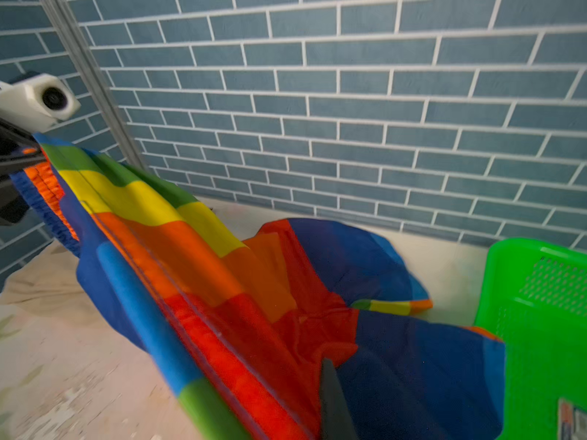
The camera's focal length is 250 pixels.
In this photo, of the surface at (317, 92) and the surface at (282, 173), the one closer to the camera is the surface at (317, 92).
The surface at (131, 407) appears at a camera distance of 0.349 m.
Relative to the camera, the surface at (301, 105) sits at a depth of 0.505 m.
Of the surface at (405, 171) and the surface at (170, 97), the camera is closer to the surface at (405, 171).
